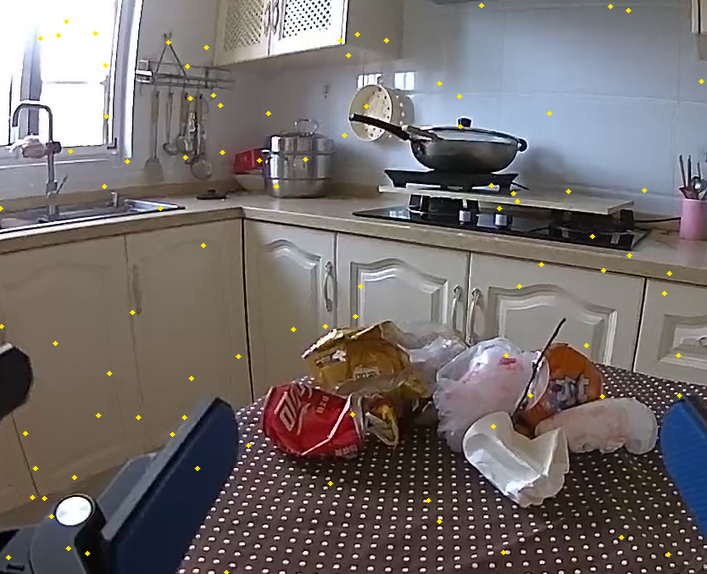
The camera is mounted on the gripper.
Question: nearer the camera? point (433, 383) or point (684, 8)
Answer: Point (433, 383).

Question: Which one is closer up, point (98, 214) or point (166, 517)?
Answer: That's point (166, 517).

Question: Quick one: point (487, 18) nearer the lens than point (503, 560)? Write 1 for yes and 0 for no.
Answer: 0

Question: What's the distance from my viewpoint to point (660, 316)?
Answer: Roughly 93.7 centimetres.

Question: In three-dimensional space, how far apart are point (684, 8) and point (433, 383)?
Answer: ~147.1 centimetres

